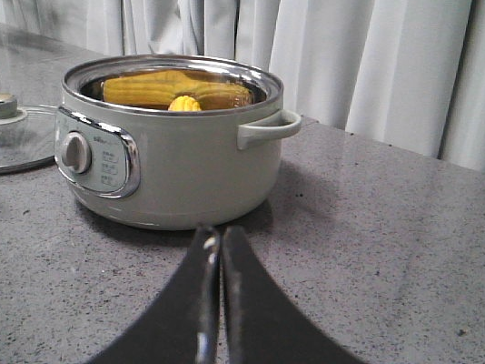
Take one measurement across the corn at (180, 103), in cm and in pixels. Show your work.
Physical size ≈ 3.4 cm
Endpoints: (171, 103), (198, 103)
Apparent size = 198 - 171 = 27 px
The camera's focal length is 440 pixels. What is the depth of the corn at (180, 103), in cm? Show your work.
Distance from the camera = focal length × physical size / apparent size = 440 × 3.4 / 27 = 55.4 cm
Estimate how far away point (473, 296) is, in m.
0.387
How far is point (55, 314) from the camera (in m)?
0.340
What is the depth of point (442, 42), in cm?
62.1
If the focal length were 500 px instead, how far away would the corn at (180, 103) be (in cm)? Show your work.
Distance from the camera = focal length × physical size / apparent size = 500 × 3.4 / 27 = 63.0 cm
